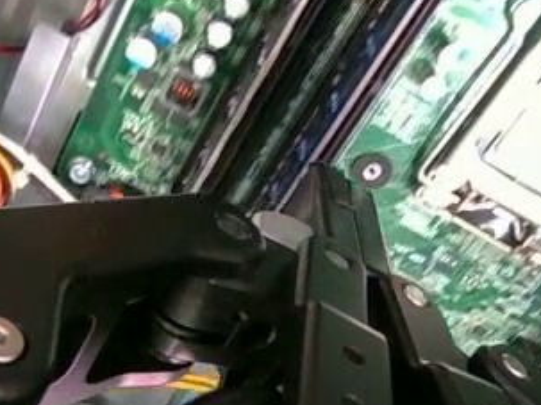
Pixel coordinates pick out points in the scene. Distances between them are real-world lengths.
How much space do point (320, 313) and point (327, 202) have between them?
57mm

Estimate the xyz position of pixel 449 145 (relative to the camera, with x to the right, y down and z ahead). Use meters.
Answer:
(0.051, -0.016, 0.202)

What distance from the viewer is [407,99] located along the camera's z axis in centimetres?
19.9

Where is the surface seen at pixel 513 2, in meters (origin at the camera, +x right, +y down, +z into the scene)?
(0.063, -0.051, 0.186)

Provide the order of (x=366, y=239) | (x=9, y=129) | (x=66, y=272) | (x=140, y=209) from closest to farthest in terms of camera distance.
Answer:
(x=66, y=272) < (x=140, y=209) < (x=366, y=239) < (x=9, y=129)

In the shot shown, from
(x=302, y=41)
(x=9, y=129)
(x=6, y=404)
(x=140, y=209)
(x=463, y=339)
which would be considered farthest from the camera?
(x=463, y=339)

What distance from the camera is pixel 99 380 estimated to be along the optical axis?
0.10 metres

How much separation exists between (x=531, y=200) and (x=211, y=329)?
0.13m

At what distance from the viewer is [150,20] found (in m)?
0.19

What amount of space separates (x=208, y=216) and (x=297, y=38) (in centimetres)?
7.9

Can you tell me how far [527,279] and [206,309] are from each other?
0.479ft

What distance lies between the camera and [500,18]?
7.38 inches

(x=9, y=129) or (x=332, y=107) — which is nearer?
(x=332, y=107)

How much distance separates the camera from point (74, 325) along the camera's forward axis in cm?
9.7

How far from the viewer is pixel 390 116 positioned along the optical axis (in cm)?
20.2

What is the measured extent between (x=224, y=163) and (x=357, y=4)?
2.18 inches

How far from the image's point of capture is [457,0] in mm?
186

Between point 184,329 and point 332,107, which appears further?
point 332,107

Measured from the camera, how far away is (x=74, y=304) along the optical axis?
0.305ft

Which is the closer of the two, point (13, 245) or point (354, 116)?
point (13, 245)

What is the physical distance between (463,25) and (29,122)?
0.13 metres

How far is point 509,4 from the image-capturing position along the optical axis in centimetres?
18.6

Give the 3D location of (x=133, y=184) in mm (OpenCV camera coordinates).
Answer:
(-41, -5, 214)
